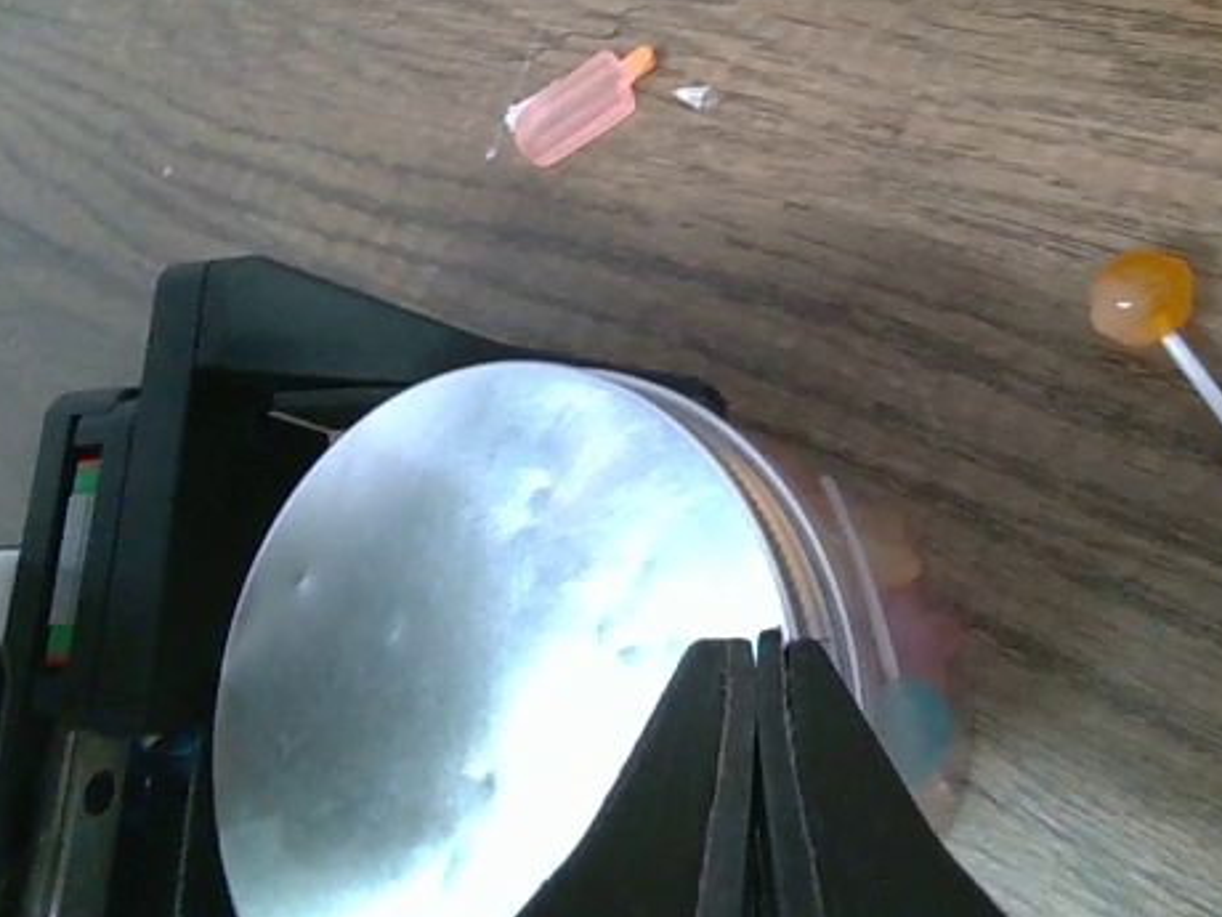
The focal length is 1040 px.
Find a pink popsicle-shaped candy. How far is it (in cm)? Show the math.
Position in the image: (577, 107)
Edge pixels: (519, 146), (655, 57)
Apparent size = sqrt((655 - 519)^2 + (146 - 57)^2) = 163 px
Physical size ≈ 3.5 cm
Distance from the camera = focal length * physical size / apparent size = 1040 * 3.5 / 163 = 22.3 cm
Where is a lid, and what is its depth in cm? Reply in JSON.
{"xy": [479, 594], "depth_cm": 11.9}
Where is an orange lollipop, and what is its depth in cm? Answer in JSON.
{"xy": [1146, 288], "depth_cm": 15.0}
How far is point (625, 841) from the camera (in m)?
0.060
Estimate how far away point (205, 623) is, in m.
0.150
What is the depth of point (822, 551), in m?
0.116
